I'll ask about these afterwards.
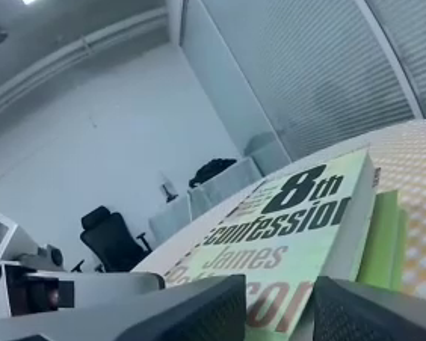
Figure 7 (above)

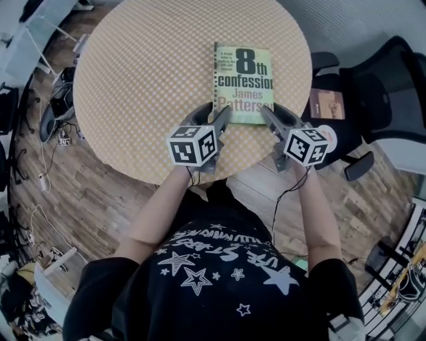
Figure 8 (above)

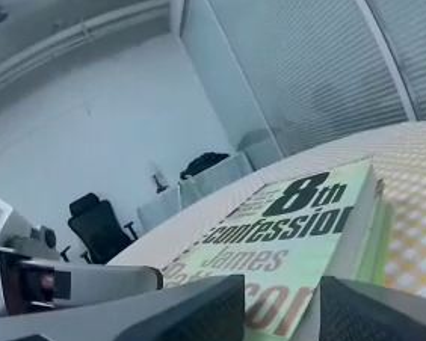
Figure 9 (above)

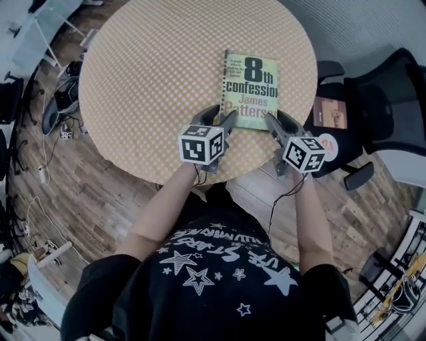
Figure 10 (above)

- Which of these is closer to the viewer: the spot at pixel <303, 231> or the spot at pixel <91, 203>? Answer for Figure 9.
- the spot at pixel <303, 231>
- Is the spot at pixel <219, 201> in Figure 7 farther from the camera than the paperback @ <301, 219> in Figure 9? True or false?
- true
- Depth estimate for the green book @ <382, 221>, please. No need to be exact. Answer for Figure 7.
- 17 centimeters
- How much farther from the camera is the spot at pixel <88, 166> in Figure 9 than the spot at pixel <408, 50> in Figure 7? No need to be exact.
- 219 centimeters
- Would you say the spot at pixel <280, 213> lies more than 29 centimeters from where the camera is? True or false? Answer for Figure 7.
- false
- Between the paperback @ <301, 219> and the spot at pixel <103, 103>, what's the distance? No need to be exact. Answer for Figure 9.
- 300 centimeters
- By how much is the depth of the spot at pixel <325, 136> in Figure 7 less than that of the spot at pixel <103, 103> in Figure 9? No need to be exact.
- 154 centimeters
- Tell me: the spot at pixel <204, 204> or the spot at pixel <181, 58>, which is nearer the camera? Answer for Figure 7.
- the spot at pixel <204, 204>
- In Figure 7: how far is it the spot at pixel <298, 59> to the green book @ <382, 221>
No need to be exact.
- 108 centimeters
